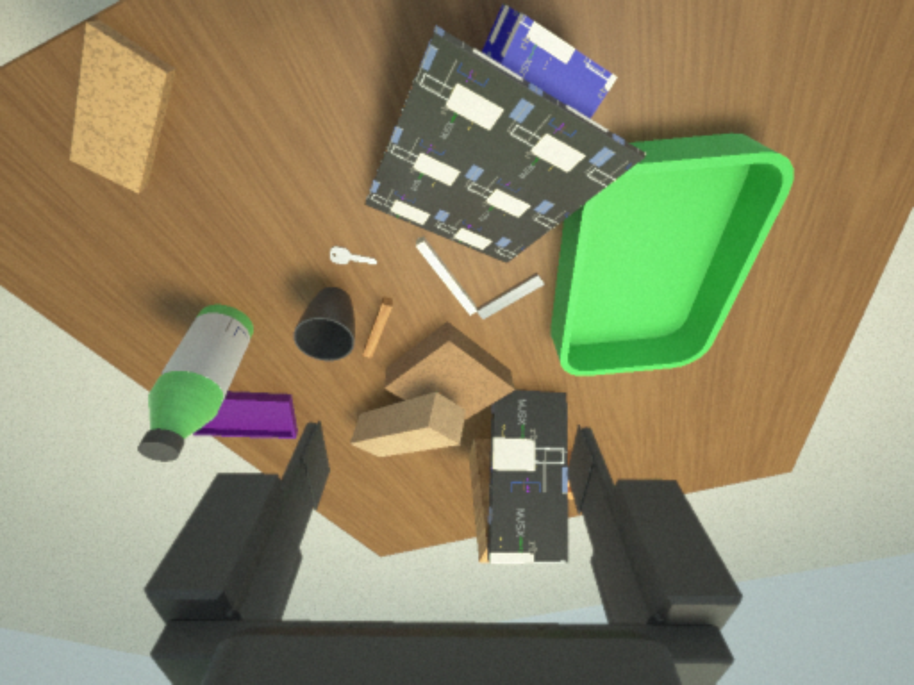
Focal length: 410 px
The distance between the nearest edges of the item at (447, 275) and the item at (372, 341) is 63mm.
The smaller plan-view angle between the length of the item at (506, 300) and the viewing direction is 58 deg.
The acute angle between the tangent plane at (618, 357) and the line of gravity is 0 deg.
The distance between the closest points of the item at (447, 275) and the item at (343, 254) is 46mm.
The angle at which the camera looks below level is 47 deg.
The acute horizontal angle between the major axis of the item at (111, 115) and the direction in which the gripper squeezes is 55 deg.
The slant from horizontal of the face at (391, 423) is 90 deg.
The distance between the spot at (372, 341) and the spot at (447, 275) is 122mm.
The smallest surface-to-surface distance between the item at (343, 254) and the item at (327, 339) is 30mm.
